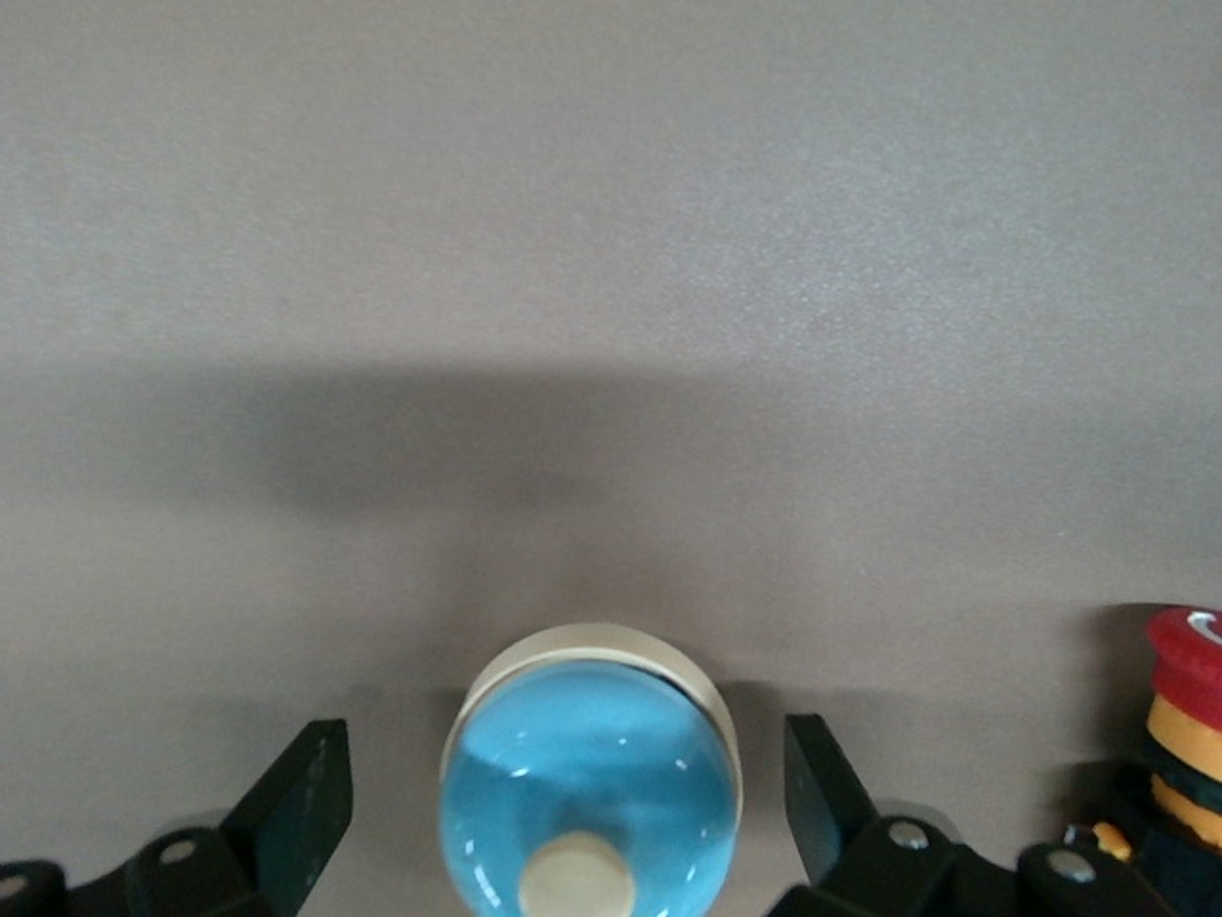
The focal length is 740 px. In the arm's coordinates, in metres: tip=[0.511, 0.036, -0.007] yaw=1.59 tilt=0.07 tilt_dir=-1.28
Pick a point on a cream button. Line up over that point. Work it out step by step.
Cream button: pixel (577, 879)
Where the gripper would land: (566, 730)
Error right in the image ~ 0.007 m
Error up in the image ~ -0.001 m
Image right, in the arm's axes = (cos(yaw), sin(yaw)) = (cos(1.59), sin(1.59)) = (-0.019, 1.000)
Image up, in the arm's axes = (-sin(yaw), cos(yaw)) = (-1.000, -0.019)
Move = error right * image right + error up * image up = 0.007 * (-0.019, 1.000) + (-0.001) * (-1.000, -0.019) = (0.001, 0.007) m
Target = tip + move = (0.511, 0.036) + (0.001, 0.007) = (0.512, 0.043) m
Distance to move = sqrt(0.001**2 + 0.007**2) = 0.007 m
Already lined up (within 0.02 m)? 0.007 < 0.02, so yes
